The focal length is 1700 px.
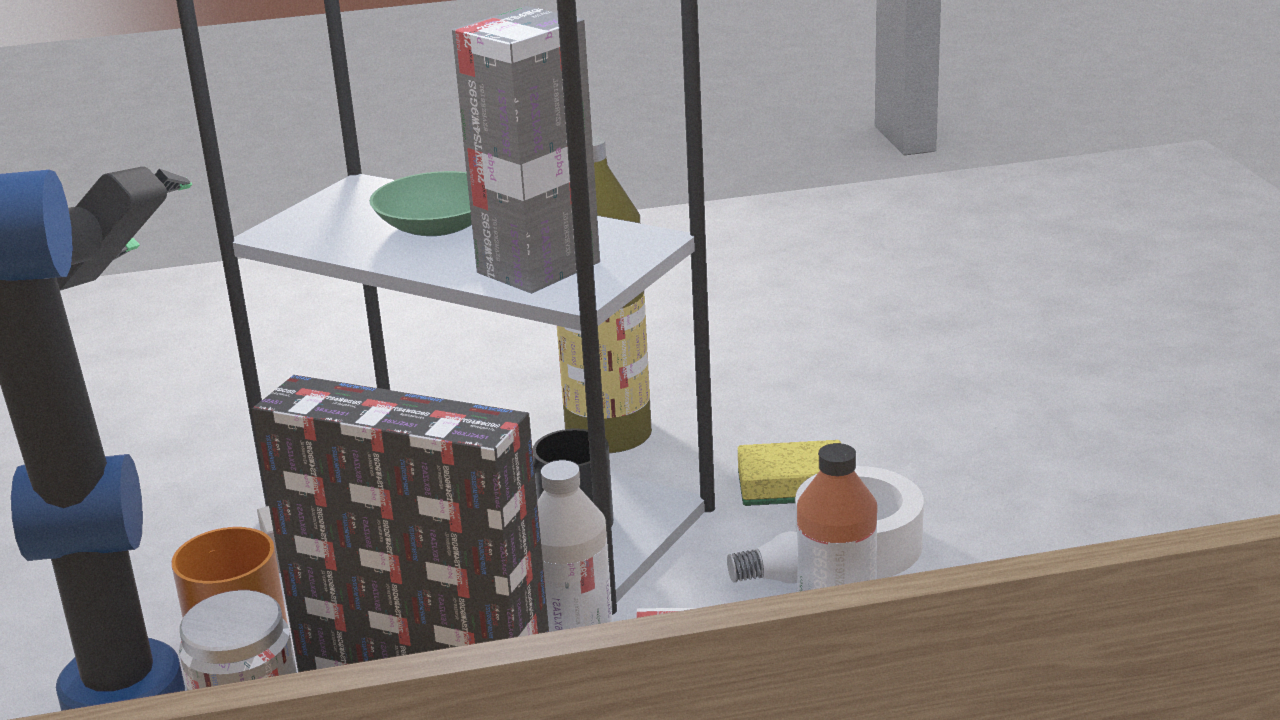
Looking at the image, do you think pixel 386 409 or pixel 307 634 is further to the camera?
pixel 307 634

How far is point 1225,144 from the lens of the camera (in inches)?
165.49

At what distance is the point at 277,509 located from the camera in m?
1.26

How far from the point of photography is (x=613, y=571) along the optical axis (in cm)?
142.9

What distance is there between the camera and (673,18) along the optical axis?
5.43 m

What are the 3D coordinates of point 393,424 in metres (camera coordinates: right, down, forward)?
(-0.173, 0.045, 1.194)

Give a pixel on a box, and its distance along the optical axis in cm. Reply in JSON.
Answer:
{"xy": [520, 147], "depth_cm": 131.1}

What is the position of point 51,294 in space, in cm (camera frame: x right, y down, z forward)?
(-40.3, -4.5, 116.5)

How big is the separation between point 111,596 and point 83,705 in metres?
0.09

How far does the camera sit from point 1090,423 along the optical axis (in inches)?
66.61

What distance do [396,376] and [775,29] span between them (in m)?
3.63

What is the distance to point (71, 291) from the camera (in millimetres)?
2104

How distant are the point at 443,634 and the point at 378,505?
0.11 m

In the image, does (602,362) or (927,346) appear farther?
(927,346)

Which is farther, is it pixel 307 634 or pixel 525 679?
pixel 307 634

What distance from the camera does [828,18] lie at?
5.35 metres

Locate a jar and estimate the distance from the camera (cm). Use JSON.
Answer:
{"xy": [234, 640], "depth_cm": 121.1}

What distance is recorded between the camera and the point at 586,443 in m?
1.55

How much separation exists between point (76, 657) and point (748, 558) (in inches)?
21.66
